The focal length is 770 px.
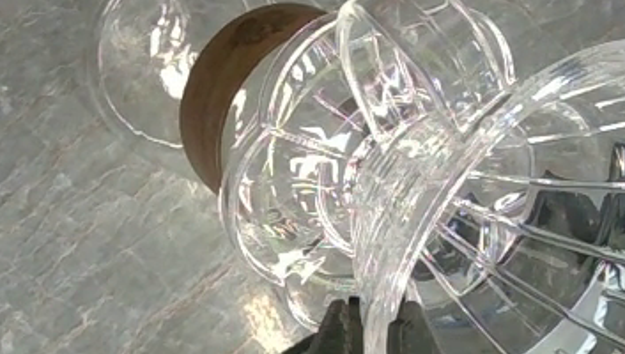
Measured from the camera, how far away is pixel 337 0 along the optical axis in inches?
13.48

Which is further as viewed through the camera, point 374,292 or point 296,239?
point 296,239

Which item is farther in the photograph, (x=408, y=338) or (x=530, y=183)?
(x=530, y=183)

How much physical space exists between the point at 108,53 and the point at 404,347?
224 mm

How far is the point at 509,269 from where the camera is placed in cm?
18.1

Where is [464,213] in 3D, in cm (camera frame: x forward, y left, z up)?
(17.7, -3.6, -0.9)

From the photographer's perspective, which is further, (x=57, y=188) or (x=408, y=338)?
(x=57, y=188)

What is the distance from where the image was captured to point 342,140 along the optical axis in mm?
189

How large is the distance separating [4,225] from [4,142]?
1.32 inches

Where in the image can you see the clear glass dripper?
(563, 257)

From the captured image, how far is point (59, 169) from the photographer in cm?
30.9

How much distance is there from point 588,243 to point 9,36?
0.212 meters

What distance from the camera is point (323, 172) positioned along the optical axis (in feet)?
0.630

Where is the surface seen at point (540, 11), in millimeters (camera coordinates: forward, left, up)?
(404, -122, 88)

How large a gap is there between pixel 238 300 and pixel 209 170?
15.7 cm

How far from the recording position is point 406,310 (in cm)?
13.0

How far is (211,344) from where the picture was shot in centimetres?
37.5

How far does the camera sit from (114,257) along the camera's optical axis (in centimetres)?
33.4
